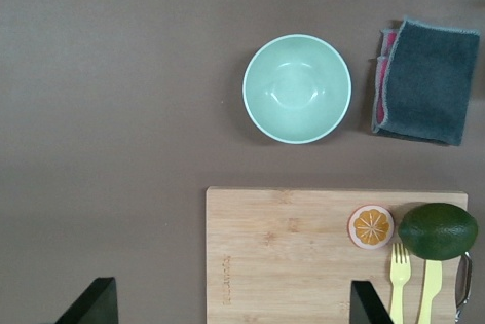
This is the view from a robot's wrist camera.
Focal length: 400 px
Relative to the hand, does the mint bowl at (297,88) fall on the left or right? right
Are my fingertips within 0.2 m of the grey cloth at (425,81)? no
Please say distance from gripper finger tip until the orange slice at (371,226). 36.7 cm
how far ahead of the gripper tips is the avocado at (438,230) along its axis 27.2 cm
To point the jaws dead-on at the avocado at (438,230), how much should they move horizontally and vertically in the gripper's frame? 20.9 cm to the right and 6.8 cm down
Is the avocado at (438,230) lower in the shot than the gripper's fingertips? no
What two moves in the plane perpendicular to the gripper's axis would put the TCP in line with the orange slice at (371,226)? 14.9 cm to the right and 8.0 cm down
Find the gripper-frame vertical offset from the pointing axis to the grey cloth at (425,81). 9.9 cm up
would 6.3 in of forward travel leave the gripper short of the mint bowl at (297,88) yes
